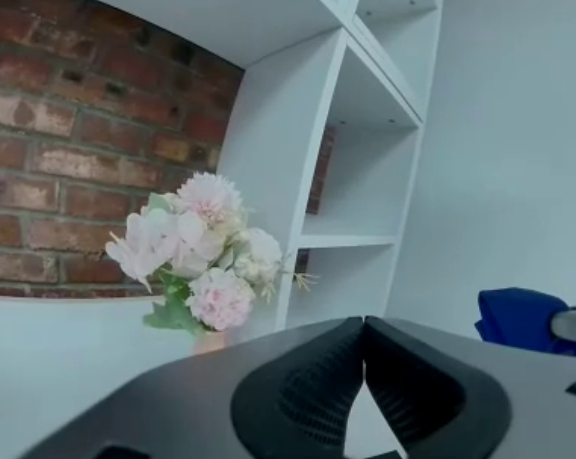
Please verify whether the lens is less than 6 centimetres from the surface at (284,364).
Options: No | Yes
No
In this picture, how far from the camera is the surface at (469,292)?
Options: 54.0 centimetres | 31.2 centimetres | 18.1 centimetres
54.0 centimetres
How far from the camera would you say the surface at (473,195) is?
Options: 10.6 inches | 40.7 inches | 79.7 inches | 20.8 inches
20.8 inches
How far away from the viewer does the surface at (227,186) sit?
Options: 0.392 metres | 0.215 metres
0.215 metres
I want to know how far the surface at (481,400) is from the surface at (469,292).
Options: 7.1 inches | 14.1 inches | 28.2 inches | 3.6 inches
28.2 inches
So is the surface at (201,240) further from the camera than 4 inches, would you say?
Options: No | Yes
Yes
